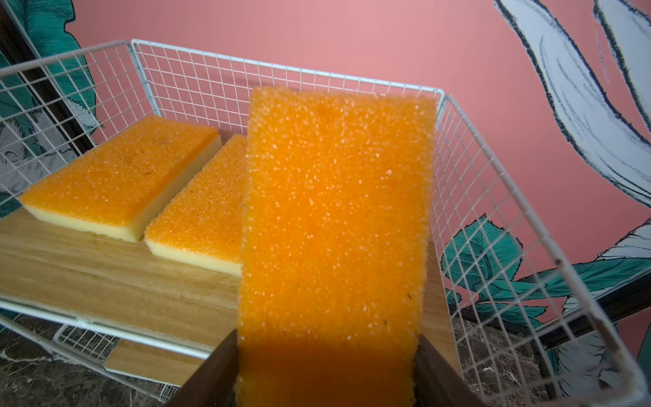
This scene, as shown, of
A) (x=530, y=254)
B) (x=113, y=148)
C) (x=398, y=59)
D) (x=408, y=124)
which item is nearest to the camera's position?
(x=408, y=124)

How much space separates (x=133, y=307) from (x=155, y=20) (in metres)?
0.44

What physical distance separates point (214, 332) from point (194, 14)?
431 mm

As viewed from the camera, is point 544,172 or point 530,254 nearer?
point 544,172

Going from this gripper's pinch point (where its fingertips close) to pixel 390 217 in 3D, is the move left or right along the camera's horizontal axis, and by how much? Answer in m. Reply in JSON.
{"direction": "right", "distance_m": 0.023}

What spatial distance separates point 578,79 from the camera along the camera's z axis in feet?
0.92

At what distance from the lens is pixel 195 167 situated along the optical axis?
18.8cm

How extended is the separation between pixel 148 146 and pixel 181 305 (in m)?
0.13

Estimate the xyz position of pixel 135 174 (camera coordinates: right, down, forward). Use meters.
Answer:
(-0.130, -0.023, 0.159)

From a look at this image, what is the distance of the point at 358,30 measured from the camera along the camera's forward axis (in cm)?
31.1

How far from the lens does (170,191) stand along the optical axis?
0.17 m

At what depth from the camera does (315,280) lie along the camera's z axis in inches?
3.02

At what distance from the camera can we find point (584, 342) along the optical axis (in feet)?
1.61

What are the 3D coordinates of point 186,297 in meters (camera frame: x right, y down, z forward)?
(-0.075, 0.045, 0.126)

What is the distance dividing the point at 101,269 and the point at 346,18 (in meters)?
0.36

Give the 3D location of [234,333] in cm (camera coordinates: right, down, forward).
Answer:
(-3.3, 4.3, 8.5)

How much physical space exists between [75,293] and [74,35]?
536mm

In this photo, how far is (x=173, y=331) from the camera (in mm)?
114

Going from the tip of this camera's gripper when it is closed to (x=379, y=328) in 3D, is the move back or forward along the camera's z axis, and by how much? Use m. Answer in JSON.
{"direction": "back", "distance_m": 0.019}

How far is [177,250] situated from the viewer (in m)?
0.13

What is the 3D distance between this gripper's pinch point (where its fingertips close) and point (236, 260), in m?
0.06

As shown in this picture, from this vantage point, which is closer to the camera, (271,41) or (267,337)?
(267,337)

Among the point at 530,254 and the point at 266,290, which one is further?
the point at 530,254

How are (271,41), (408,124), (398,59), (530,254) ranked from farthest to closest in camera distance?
(530,254), (271,41), (398,59), (408,124)

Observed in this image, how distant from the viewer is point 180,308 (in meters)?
0.12

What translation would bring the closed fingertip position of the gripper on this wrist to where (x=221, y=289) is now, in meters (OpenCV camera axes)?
(-0.057, -0.008, 0.037)
